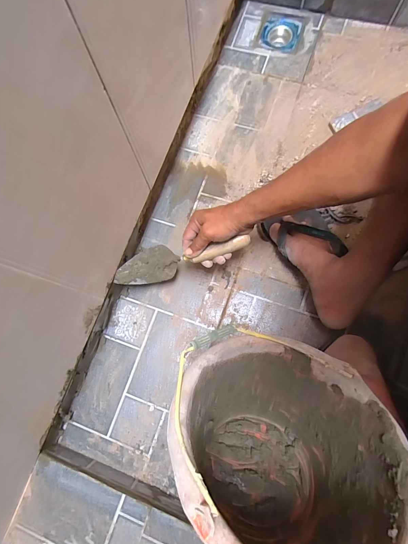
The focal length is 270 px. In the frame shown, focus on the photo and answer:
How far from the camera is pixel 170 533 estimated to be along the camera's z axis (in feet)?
1.409

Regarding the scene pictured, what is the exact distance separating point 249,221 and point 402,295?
39.3 cm

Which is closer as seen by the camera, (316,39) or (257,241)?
(257,241)

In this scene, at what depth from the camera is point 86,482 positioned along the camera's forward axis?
462mm

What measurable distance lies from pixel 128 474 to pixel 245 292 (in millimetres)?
464

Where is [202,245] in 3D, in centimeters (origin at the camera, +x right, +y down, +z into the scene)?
(-0.5, -4.2, 49.9)

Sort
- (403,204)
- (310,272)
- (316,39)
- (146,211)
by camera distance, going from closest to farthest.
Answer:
(403,204)
(310,272)
(146,211)
(316,39)

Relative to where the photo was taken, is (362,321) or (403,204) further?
(362,321)

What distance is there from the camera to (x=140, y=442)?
0.531 metres

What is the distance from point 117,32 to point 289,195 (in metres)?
0.910

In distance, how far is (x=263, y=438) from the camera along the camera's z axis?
18.61 inches

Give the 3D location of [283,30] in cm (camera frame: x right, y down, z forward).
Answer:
(20.7, -62.8, 82.0)

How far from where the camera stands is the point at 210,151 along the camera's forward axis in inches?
28.32

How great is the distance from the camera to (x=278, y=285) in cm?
62.0

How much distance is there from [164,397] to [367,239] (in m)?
0.489

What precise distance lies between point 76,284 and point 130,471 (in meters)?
0.412

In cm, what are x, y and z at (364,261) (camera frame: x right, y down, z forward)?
(26.8, -1.0, 47.6)

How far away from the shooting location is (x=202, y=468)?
0.421 meters

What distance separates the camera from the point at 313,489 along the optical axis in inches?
16.10

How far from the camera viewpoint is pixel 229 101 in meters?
0.749

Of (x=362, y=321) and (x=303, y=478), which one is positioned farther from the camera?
(x=362, y=321)

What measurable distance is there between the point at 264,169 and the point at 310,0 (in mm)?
461

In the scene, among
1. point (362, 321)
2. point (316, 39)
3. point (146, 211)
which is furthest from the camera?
point (316, 39)
